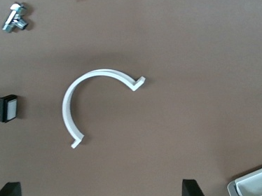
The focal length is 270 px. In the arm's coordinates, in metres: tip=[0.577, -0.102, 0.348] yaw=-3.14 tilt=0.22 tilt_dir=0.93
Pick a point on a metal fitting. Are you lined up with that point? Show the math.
Metal fitting: at (15, 17)
Spot straight below the gripper: (140, 67)
Gap right in the picture ≈ -0.226 m
Gap up in the picture ≈ 0.093 m
Picture right, in the arm's axes = (cos(yaw), sin(yaw)) = (cos(-3.14), sin(-3.14)) = (-1.000, -0.002)
Picture up, in the arm's axes = (-sin(yaw), cos(yaw)) = (0.002, -1.000)
Move = gap right · picture right + gap up · picture up = -0.226 · (-1.000, -0.002) + 0.093 · (0.002, -1.000) = (0.226, -0.093) m
New position = tip + move = (0.577, -0.102) + (0.226, -0.093) = (0.803, -0.195) m
Distance to move = √(0.226² + (-0.093)²) = 0.244 m
Lined up (within 0.02 m)? 0.244 ≥ 0.02, so no
